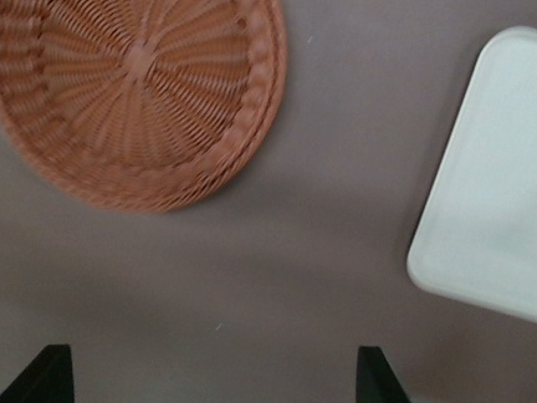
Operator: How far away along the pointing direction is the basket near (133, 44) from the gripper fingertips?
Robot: About 349 mm.
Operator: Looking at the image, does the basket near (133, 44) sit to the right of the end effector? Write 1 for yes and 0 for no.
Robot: 0
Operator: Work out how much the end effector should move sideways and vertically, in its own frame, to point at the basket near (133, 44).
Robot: 107 mm left, 150 mm up.
